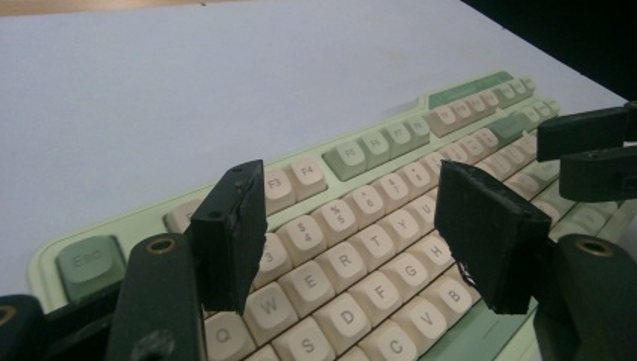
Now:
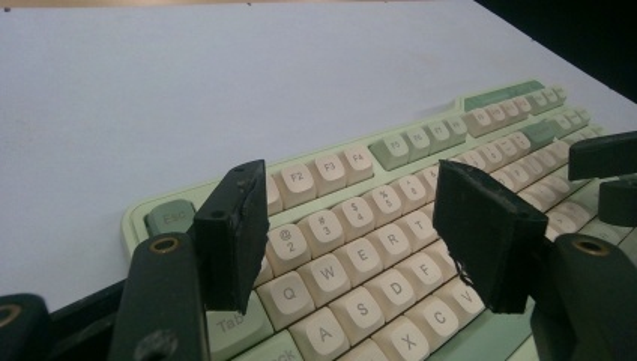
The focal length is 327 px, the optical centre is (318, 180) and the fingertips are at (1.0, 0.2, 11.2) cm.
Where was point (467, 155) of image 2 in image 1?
[430, 158]
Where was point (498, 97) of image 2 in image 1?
[464, 91]
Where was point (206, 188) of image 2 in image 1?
[141, 215]
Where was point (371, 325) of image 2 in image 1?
[357, 333]
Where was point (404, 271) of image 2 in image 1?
[389, 273]
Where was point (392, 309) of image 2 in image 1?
[378, 313]
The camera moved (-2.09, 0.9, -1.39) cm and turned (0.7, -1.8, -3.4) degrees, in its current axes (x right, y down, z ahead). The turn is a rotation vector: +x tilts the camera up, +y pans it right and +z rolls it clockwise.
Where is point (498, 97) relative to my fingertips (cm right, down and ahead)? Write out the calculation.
In image 1: (464, 91)
Lens distortion: small
With the camera's turn undone = (464, 91) rotated by (-0.7, 1.8, 3.4) degrees = (481, 103)
Disparity in x = 481 − 498 = -17 px
Pixels from centre = 481 − 318 = 163 px
Depth = (focal length × move right − pixels from centre × move ahead) ÷ disparity = (327 × (-2.09) − 163 × (-1.39)) ÷ (-17) = (-683.43 − (-226.57)) ÷ (-17) = -456.86 ÷ (-17) = 26.9 cm
Right of the camera = (x − centre x) × depth ÷ focal length = (498 − 318) × 26.9 ÷ 327 = 14.8 cm
Down from the camera = (y − centre y) × depth ÷ focal length = (97 − 180) × 26.9 ÷ 327 = -6.8 cm
Offset = (right, down, depth) − fingertips = (14.8, -6.8, 26.9) − (1.0, 0.2, 11.2) = (13.8, -7.0, 15.7) cm
Would closing now pinch that exact spot? no
